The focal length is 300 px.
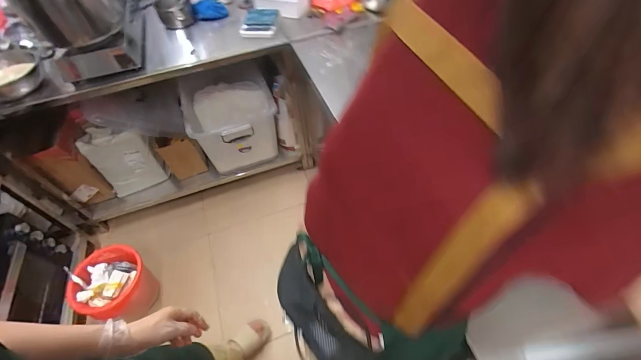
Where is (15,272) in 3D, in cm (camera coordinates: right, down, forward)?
(-108.3, 32.8, 106.6)

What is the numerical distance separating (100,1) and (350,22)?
2.896 feet

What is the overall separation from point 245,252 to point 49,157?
0.942 m

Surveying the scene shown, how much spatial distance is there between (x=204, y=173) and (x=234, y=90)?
1.560ft

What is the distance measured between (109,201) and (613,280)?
1836 mm

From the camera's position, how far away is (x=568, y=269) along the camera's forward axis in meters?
0.305

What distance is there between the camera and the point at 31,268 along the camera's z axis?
116.3 centimetres

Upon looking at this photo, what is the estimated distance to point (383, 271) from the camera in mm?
554

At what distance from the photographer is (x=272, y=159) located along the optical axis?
1629mm

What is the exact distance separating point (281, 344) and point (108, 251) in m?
0.823

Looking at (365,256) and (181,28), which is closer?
(365,256)

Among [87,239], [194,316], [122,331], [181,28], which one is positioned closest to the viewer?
[122,331]

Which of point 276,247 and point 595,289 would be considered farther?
point 276,247

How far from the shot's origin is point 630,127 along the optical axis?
202mm

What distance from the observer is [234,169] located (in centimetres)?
161.9

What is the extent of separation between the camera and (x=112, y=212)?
1.529 m

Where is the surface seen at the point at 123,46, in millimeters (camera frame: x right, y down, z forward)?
(-704, -478, 1076)

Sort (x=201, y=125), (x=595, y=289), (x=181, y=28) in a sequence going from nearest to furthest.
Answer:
1. (x=595, y=289)
2. (x=181, y=28)
3. (x=201, y=125)

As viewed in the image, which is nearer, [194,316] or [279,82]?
[194,316]

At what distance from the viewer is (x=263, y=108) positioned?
5.367 feet

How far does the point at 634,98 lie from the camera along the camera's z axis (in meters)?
0.195

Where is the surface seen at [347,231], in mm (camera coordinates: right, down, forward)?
(49, 92, 537)

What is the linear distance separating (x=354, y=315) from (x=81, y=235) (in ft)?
5.275
